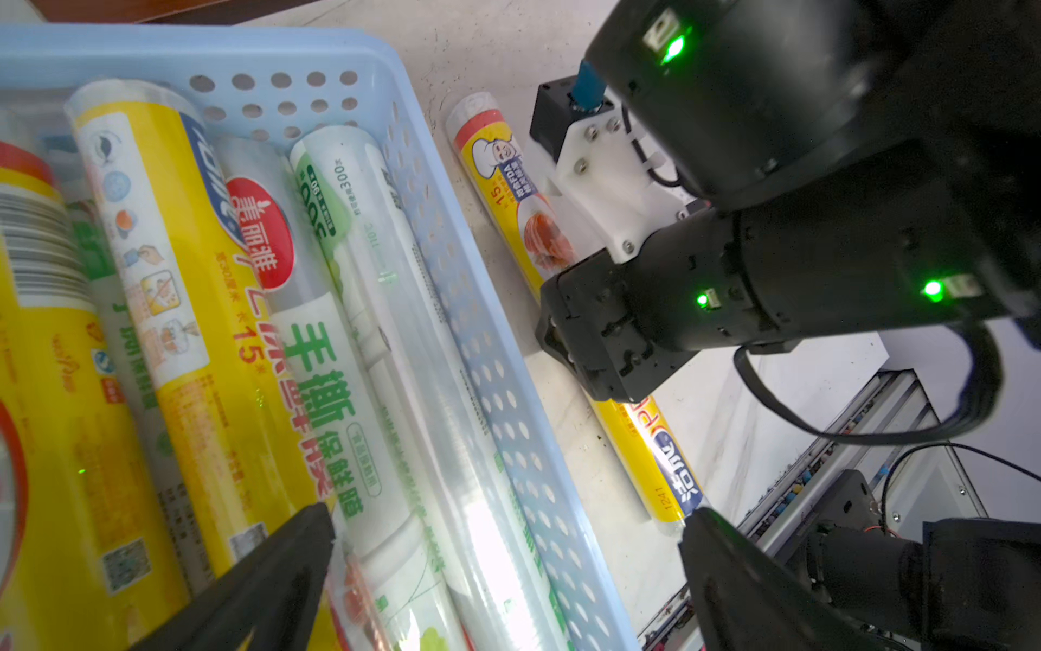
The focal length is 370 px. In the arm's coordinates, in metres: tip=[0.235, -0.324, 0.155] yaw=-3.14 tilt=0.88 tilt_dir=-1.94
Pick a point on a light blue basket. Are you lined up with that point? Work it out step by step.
Light blue basket: pixel (269, 82)
Going straight down, the gripper lands at: (434, 495)
Error right in the image ≈ -0.094 m
Error up in the image ≈ 0.165 m
Image right, in the arm's axes = (cos(yaw), sin(yaw)) = (cos(-3.14), sin(-3.14)) = (-1.000, -0.002)
Image up, in the arm's axes = (-sin(yaw), cos(yaw)) = (0.002, -1.000)
Move = error right × image right + error up × image up = -0.094 × (-1.000, -0.002) + 0.165 × (0.002, -1.000) = (0.094, -0.165) m
Goal = tip + move = (0.235, -0.324) + (0.094, -0.165) = (0.329, -0.489) m
Length of the move = √(0.094² + (-0.165)²) = 0.190 m
Lined up (within 0.02 m)? 0.190 ≥ 0.02, so no
